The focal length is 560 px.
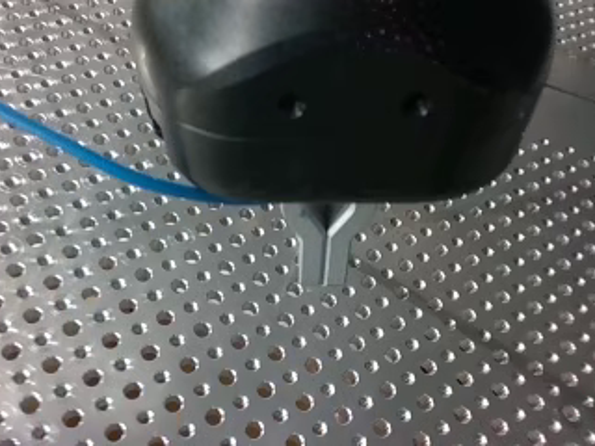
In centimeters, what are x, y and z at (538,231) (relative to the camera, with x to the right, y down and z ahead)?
(15.8, 0.6, 37.8)

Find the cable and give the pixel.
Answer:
(47, 134)

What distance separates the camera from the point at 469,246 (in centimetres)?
35.7

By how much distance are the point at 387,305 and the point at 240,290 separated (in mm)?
83

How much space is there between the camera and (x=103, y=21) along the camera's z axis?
1.344ft

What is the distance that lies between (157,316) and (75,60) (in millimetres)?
199

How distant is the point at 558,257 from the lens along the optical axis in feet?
1.204

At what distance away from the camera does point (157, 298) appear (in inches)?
11.65

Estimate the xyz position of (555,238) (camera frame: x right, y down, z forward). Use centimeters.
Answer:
(16.8, 1.0, 37.6)

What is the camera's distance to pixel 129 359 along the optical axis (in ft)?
0.888

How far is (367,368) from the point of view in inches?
11.67

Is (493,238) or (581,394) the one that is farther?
(493,238)

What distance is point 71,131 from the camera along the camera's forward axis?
1.143 ft

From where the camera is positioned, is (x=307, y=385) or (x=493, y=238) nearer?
(x=307, y=385)

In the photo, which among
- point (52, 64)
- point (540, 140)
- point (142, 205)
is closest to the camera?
point (142, 205)

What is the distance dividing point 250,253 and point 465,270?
0.131 m

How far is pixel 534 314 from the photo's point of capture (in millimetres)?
336

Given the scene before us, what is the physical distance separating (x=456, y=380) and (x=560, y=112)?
0.263m
